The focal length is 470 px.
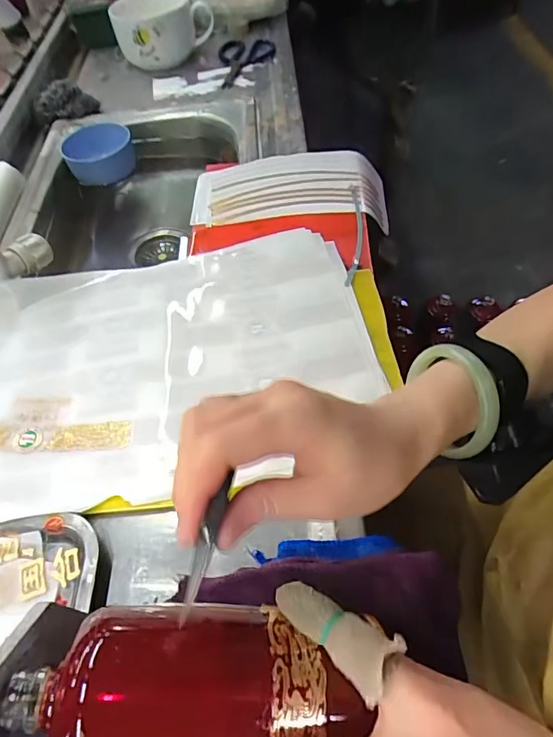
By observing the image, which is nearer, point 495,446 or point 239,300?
point 495,446

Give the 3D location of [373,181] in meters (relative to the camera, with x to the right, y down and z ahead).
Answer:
(0.135, -0.262, 0.653)

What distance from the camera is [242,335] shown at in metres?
0.476

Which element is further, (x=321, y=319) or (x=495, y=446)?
(x=321, y=319)

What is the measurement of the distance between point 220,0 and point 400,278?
88.6 centimetres

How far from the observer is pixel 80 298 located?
521 millimetres

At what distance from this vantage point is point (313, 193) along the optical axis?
617 mm

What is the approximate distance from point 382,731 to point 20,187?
74.5cm

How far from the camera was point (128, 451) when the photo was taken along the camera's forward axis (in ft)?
1.370

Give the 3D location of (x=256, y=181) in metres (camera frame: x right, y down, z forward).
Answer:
(-0.027, -0.256, 0.640)

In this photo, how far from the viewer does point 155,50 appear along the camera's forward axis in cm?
80.8

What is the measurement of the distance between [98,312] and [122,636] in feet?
1.173

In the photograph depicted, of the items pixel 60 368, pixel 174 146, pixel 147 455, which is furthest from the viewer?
pixel 174 146

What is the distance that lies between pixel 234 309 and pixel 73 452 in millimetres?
210

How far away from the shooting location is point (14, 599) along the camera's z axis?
0.354 metres

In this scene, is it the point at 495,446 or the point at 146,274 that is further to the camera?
the point at 146,274

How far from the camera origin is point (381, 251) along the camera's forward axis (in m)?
1.417

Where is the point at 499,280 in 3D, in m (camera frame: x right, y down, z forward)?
(0.778, -0.306, 1.625)

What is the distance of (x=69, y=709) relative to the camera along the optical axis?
0.705 ft

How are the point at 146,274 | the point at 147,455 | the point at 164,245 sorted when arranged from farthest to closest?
the point at 164,245
the point at 146,274
the point at 147,455

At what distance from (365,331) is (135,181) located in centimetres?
54.7

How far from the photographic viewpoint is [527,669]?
331mm

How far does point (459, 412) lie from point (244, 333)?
252mm
